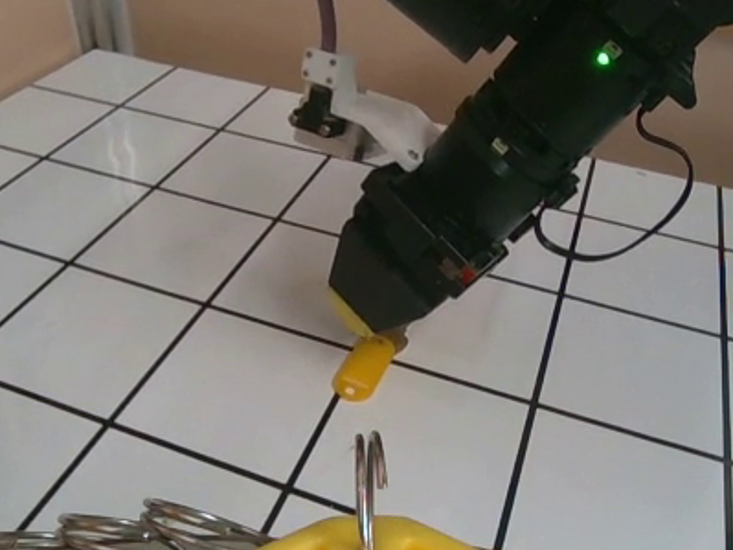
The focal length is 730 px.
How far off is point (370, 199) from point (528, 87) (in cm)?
8.3

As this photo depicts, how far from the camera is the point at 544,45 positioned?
0.962ft

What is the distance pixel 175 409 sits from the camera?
37.5 cm

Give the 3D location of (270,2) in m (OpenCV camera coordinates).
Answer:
(-0.092, -0.261, 0.700)

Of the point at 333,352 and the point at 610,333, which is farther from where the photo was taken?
the point at 610,333

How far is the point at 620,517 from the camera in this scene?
0.34m

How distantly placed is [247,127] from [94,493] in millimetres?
365

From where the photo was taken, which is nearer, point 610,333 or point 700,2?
point 700,2

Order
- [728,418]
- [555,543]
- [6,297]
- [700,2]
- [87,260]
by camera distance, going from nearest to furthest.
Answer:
[700,2] → [555,543] → [728,418] → [6,297] → [87,260]

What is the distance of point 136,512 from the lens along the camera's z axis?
327mm

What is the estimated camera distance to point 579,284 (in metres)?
0.48

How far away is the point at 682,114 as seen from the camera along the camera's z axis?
0.62 m

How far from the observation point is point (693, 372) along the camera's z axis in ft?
1.37

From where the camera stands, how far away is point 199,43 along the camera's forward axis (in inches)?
29.61

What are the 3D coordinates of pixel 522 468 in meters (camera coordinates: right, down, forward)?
(0.077, 0.096, 0.359)

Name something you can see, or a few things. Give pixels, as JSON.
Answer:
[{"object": "keyring", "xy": [368, 488]}]

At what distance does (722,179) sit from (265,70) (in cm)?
44.6

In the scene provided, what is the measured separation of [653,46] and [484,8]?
0.07m
